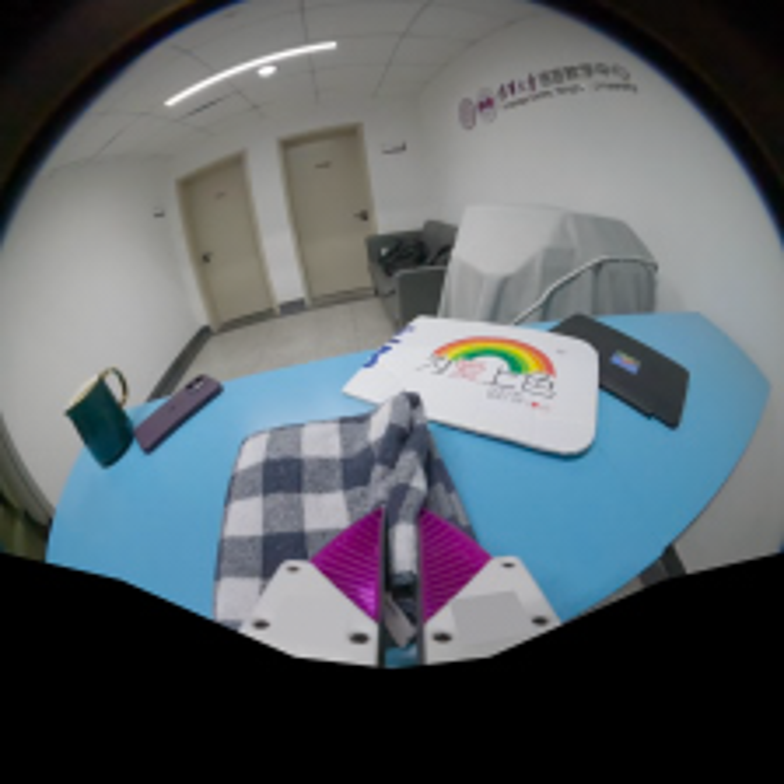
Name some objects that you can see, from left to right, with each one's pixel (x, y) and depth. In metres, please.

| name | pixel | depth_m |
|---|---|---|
| purple smartphone | [201, 390] | 0.405 |
| beige door | [218, 208] | 2.674 |
| beige door | [327, 183] | 2.820 |
| black bag | [407, 253] | 2.487 |
| gray sofa | [418, 292] | 1.630 |
| gray fabric cover | [502, 257] | 0.716 |
| white rainbow board | [537, 390] | 0.312 |
| black laptop | [645, 379] | 0.307 |

